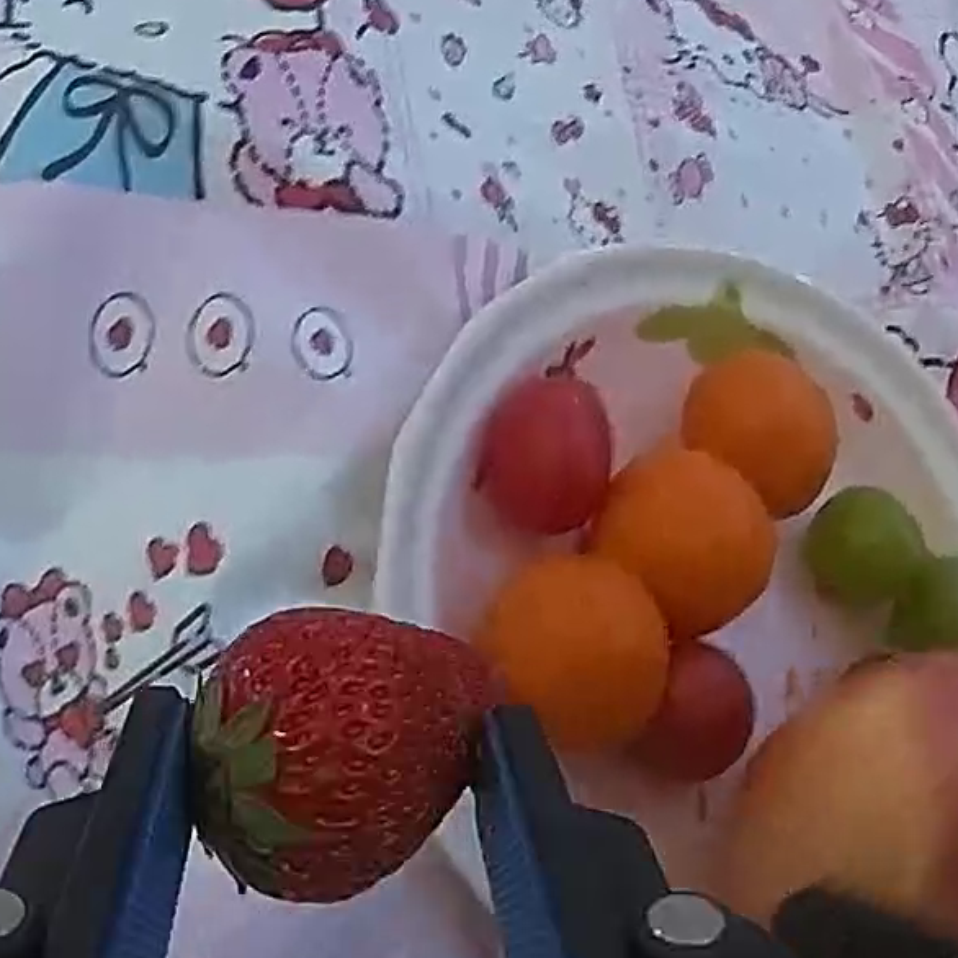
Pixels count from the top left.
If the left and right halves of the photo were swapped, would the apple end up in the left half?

yes

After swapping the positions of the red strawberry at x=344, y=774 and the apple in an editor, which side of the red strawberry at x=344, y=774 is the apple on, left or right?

left

